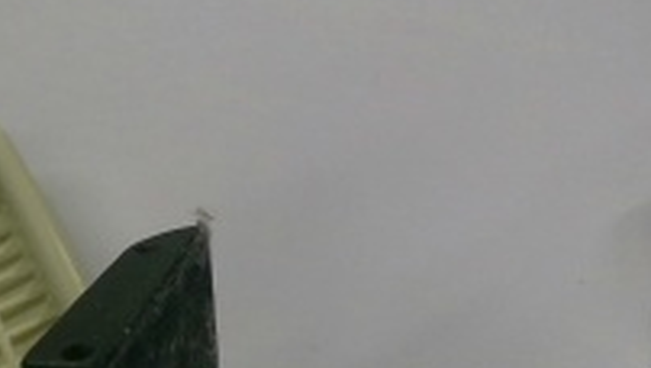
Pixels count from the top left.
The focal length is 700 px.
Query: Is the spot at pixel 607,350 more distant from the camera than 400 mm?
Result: No
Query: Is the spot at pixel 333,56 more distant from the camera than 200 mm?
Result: Yes
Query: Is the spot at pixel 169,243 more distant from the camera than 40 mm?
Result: Yes
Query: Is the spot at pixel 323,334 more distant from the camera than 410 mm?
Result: No
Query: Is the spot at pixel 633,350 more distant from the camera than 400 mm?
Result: No
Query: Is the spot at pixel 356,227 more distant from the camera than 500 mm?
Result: No
